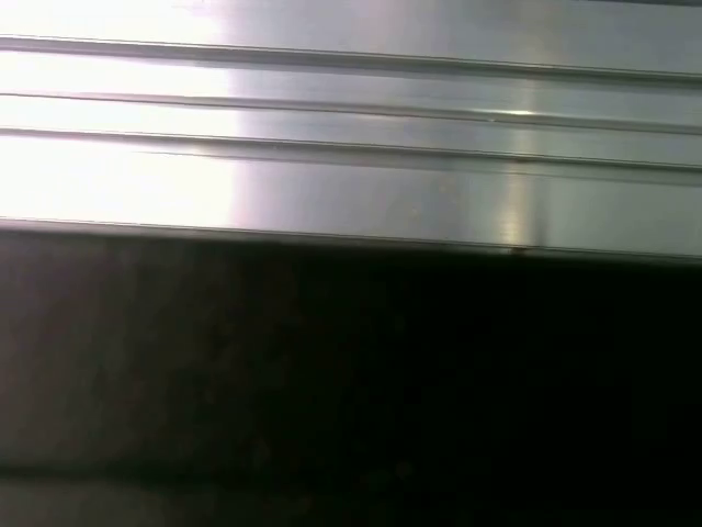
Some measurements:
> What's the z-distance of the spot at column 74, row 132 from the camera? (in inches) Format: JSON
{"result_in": 7.4}
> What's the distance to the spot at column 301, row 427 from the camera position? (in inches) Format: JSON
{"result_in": 6.1}
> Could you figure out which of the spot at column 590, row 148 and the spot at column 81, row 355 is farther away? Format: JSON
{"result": "spot at column 590, row 148"}
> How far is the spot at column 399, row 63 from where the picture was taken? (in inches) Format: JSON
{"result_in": 7.3}
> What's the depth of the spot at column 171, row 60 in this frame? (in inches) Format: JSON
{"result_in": 7.3}
